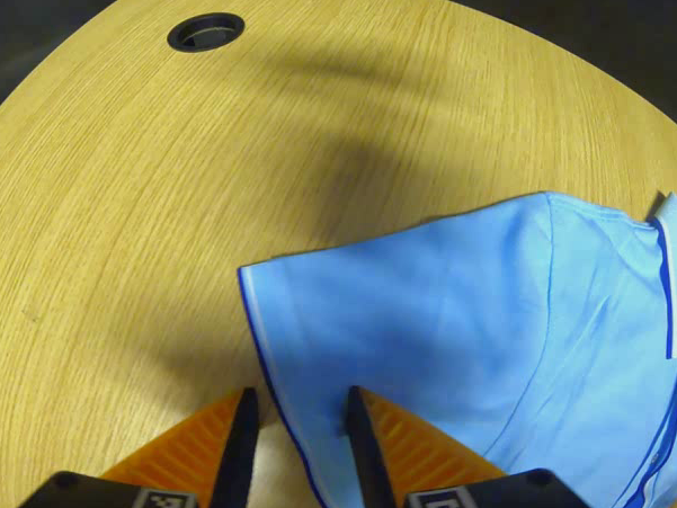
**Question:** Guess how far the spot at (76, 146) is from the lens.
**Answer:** Approx. 16.8cm.

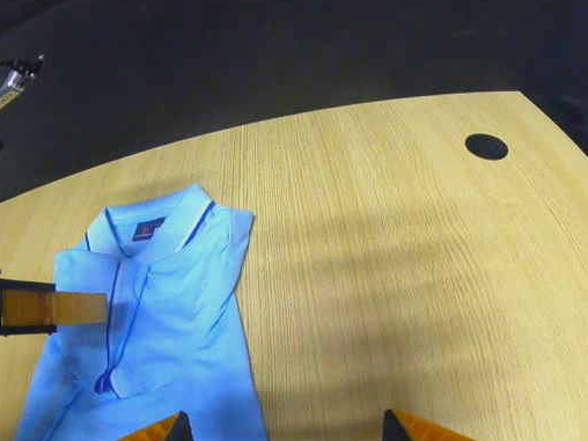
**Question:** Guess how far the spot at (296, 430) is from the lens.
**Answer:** Approx. 22.8cm.

